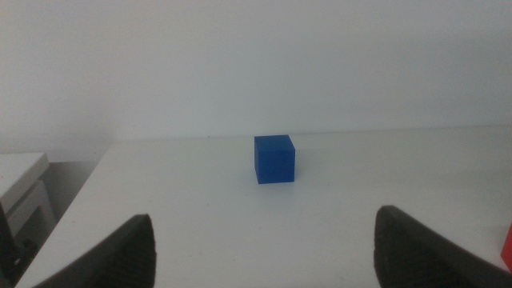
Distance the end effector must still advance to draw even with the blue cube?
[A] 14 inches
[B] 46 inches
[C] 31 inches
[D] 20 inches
A
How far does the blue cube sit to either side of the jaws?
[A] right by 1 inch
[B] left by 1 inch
A
